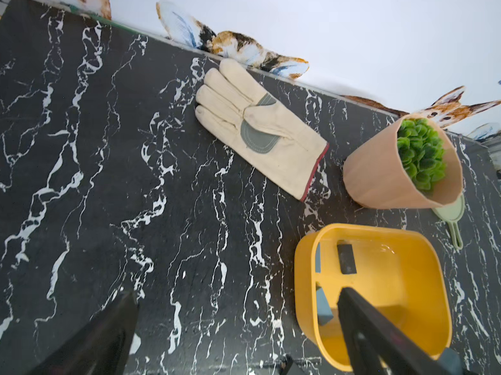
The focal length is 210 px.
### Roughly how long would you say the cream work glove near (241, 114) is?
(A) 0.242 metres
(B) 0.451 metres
A

